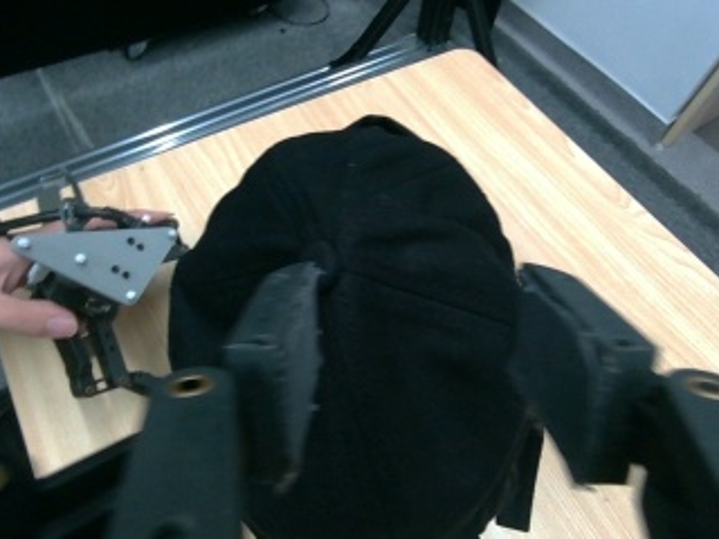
> Camera-to-cap at (371, 279) range in inches? Leave out the unit.
6.0
> Measured from the camera, is the surface at (562, 360) farther than the surface at (194, 102)?
No
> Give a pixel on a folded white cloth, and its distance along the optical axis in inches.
No folded white cloth visible
> Determine whether the surface at (654, 295) or the surface at (571, 286) is closer to the camera.
surface at (571, 286)
